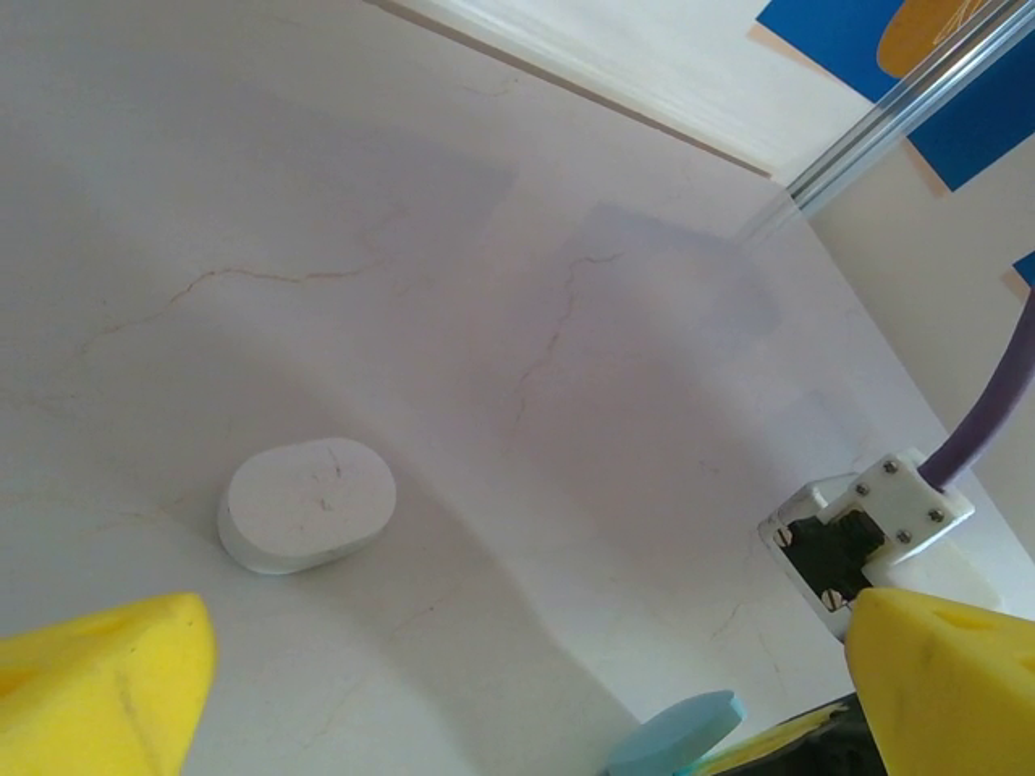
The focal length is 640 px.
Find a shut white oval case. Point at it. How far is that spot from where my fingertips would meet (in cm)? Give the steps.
Where the fingertips would meet: at (528, 623), depth ≈ 9.4 cm
Shut white oval case: at (308, 503), depth ≈ 21.0 cm
Forward = object depth - fingertip depth = 21.0 - 9.4 = 11.6 cm
Right of the fingertips ≈ -7.1 cm
Down from the fingertips ≈ 0.4 cm
Distance = √(forward² + right² + down²) = √(11.6² + (-7.1)² + 0.4²) = 13.6 cm
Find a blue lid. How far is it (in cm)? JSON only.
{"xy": [676, 741], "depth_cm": 21.4}
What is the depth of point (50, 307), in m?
0.226
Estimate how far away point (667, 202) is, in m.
0.581
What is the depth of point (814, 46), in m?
0.679
